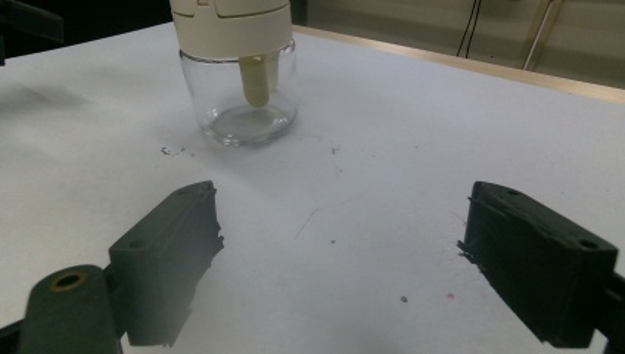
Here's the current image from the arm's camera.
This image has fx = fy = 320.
point 214,124 camera depth = 24cm
the jar seen at 241,81 to point 297,202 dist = 9cm
Euclidean distance point 255,111 to point 218,207 = 8cm
more remote of the jar seen at 241,81 and point 440,250 = the jar seen at 241,81
which farther point 255,111 or point 149,134 = point 149,134
depth reading for point 218,207 = 20cm
